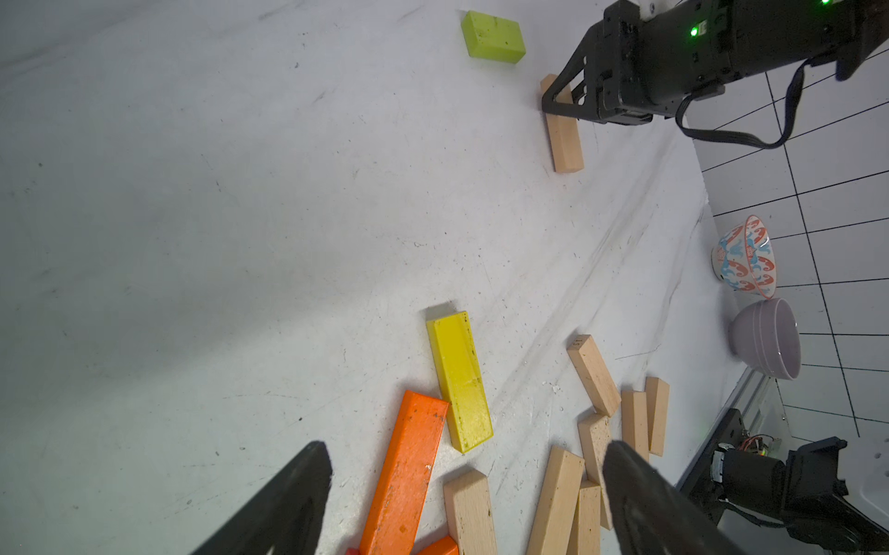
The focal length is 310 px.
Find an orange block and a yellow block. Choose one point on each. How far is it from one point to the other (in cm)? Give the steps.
Orange block: pixel (399, 498), depth ≈ 18.9 cm
Yellow block: pixel (470, 428), depth ≈ 22.0 cm
Gap across the image ≈ 5.1 cm
Depth gap = 22.0 − 18.9 = 3.1 cm
Distance = √(gap across the image² + depth gap²) = √(5.1² + 3.1²) = 6.0 cm
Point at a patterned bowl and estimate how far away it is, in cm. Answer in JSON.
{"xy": [742, 257], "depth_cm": 45.3}
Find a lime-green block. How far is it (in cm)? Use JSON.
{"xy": [492, 35], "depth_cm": 27.9}
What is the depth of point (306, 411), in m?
0.181
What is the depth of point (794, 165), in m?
0.495
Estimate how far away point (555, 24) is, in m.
0.356
